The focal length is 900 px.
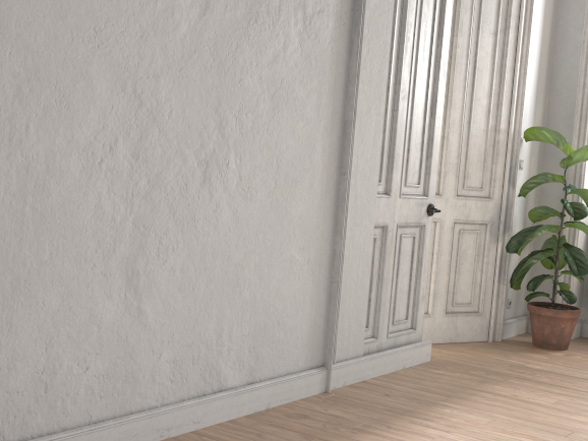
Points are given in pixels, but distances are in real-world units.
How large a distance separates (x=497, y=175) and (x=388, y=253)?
5.47 ft

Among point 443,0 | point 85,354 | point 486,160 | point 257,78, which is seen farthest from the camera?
point 486,160

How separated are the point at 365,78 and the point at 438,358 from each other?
2078 mm

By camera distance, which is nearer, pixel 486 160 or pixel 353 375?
pixel 353 375

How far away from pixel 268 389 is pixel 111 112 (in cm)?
167

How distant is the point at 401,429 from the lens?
13.9 feet

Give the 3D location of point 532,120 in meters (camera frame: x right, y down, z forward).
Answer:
(1.86, -0.78, 6.97)

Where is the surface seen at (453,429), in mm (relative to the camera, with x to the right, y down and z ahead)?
(766, 1005, 4315)

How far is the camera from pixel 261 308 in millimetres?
4348

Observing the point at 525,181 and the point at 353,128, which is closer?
the point at 353,128

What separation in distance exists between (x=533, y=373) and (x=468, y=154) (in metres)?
1.65

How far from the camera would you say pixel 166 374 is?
3.84 metres

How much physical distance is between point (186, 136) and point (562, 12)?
173 inches

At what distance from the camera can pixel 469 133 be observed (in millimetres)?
6446

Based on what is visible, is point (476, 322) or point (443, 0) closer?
point (443, 0)

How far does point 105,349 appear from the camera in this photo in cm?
354

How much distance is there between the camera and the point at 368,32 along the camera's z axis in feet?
16.0

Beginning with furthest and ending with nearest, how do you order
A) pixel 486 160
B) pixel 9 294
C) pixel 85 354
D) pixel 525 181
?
pixel 525 181 → pixel 486 160 → pixel 85 354 → pixel 9 294

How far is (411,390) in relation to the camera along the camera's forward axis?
5020 mm

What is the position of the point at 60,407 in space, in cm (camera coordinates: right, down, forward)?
(-87, 70, 339)

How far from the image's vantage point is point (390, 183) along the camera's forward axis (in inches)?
208

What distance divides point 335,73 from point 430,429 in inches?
72.8

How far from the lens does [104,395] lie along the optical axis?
356 centimetres
